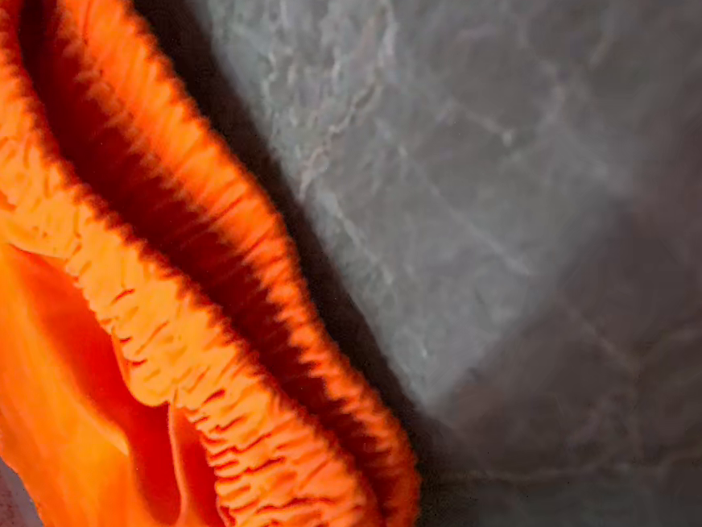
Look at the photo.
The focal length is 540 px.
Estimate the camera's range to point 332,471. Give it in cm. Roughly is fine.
9 centimeters

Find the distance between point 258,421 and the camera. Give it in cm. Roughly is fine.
9 centimeters

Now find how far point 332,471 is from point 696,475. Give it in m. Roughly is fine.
0.05 meters

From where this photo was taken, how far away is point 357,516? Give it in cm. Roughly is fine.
9 centimeters

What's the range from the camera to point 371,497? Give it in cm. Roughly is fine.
9 centimeters

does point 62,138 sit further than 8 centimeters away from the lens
Yes

